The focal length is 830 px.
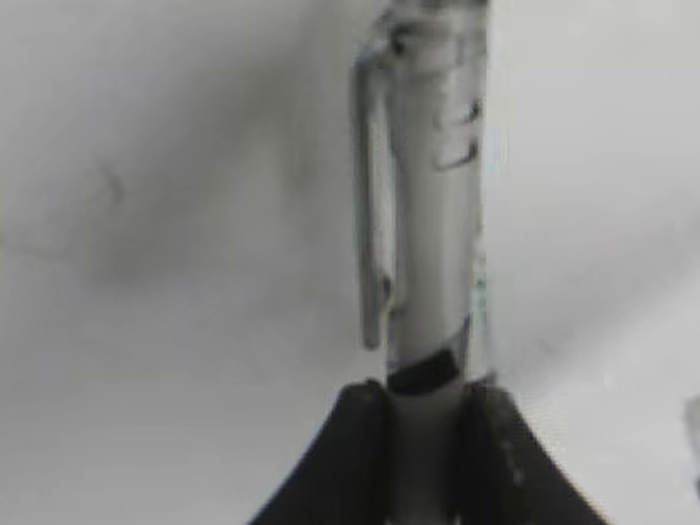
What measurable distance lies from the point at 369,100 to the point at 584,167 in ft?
0.148

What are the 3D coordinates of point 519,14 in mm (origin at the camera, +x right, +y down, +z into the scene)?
(29, -42, 139)

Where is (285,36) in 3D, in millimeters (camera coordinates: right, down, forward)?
(-11, -37, 134)

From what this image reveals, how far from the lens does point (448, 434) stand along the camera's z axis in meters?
0.110

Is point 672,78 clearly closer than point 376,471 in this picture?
No

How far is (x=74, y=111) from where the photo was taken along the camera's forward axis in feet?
0.445

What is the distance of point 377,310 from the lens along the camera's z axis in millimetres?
164

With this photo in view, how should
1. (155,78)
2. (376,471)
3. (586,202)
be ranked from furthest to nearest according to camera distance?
(586,202), (155,78), (376,471)

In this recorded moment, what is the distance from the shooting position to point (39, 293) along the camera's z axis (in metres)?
0.151

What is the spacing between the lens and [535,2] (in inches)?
5.42

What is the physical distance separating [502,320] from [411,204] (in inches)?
3.03

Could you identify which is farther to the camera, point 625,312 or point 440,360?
point 625,312

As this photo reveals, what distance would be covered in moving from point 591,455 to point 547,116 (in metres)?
0.088

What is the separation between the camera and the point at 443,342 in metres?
0.107

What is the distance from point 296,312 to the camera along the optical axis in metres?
0.162

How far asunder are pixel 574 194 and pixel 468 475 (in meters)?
0.072

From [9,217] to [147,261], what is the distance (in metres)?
0.023

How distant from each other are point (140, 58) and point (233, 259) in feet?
0.131

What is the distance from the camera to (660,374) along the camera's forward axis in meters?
0.186

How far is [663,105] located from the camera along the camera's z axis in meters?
0.152

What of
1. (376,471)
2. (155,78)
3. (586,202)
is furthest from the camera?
(586,202)

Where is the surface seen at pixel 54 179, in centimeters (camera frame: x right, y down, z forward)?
(-4.9, -1.4, 14.1)

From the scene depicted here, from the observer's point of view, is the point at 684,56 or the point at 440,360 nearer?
the point at 440,360
